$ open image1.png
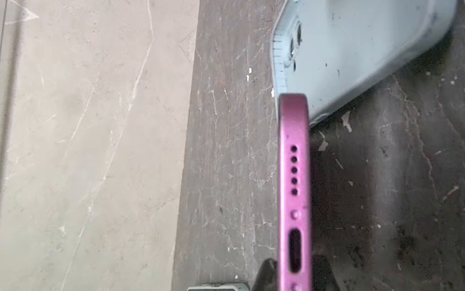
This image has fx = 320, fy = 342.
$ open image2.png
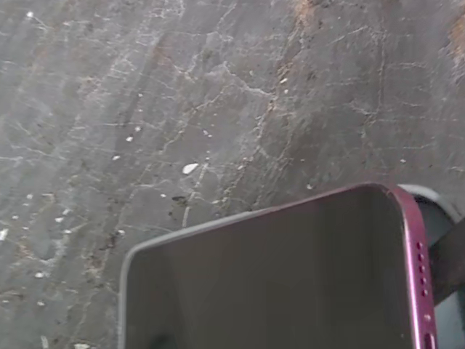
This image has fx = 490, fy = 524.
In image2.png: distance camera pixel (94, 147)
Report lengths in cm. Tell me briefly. It's roughly 33.4cm from the lens.
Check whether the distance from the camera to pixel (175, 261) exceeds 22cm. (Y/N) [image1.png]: Y
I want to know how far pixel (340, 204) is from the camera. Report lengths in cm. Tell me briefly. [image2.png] Approximately 11.5cm.
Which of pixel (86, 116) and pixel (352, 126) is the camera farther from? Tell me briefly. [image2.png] Pixel (86, 116).
